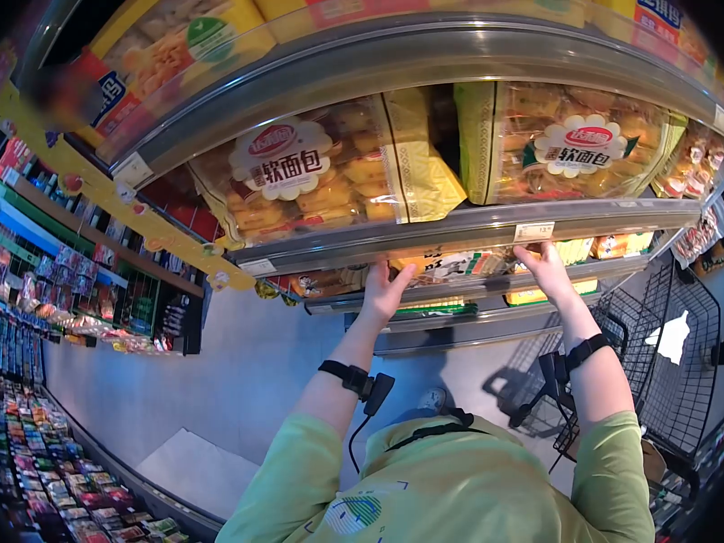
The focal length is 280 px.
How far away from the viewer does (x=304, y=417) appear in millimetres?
331

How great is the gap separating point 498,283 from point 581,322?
0.288 m

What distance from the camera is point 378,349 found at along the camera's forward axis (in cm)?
144.2

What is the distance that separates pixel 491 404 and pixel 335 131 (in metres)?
1.530

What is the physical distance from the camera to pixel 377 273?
0.452 metres

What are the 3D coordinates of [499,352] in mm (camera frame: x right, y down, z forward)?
(746, 433, 1333)

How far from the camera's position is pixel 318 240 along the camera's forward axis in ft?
1.301

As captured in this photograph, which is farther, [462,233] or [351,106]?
[462,233]

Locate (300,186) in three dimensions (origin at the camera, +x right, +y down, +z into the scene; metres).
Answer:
(-0.072, -0.101, 0.314)

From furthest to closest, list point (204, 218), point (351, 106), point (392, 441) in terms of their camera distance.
1. point (392, 441)
2. point (204, 218)
3. point (351, 106)

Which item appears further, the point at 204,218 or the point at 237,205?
the point at 204,218

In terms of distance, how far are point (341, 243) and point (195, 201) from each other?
0.250m

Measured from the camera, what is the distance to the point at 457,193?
0.347 metres

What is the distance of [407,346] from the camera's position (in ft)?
4.656

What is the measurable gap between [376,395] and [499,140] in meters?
0.382

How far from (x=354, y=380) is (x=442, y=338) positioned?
106.6cm

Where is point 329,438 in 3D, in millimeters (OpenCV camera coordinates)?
(-42, 221, 319)

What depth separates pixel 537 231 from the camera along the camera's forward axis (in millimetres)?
350

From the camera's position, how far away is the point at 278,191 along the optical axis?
0.320 m

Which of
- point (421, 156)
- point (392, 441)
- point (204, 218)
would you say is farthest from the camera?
point (392, 441)

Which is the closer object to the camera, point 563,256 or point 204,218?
point 204,218

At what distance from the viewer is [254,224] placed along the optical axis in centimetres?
38.1

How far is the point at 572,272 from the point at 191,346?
2.317 meters
